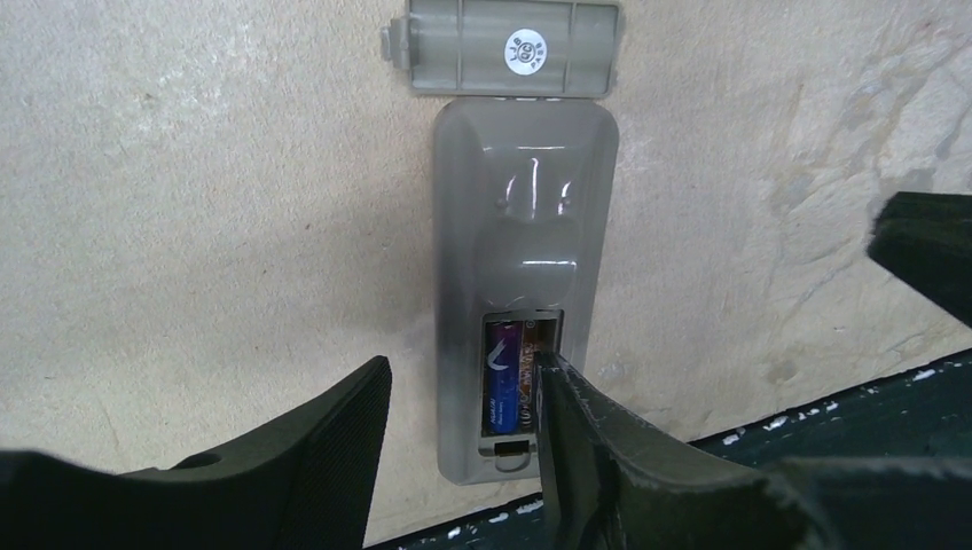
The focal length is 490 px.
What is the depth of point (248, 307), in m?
0.150
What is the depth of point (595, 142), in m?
0.128
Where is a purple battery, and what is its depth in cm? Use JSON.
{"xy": [501, 331], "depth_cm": 14.5}
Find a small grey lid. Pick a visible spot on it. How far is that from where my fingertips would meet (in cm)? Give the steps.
Where the fingertips would meet: at (467, 360), depth ≈ 14.8 cm
Small grey lid: at (524, 48), depth ≈ 12.8 cm
Forward = object depth - fingertip depth = 12.8 - 14.8 = -2.0 cm
Right of the fingertips ≈ 1.6 cm
Down from the fingertips ≈ -8.5 cm
Straight-line distance = sqrt(forward^2 + right^2 + down^2) = sqrt((-2.0)^2 + 1.6^2 + (-8.5)^2) = 8.9 cm
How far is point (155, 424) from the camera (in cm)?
16.4
